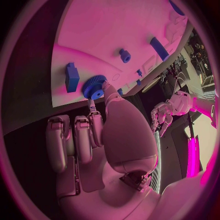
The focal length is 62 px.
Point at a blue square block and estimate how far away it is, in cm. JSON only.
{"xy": [71, 76], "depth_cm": 5.8}
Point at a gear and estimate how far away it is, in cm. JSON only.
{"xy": [95, 86], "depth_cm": 12.0}
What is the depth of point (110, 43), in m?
0.063
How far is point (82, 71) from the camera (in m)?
0.088
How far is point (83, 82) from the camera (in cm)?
11.0
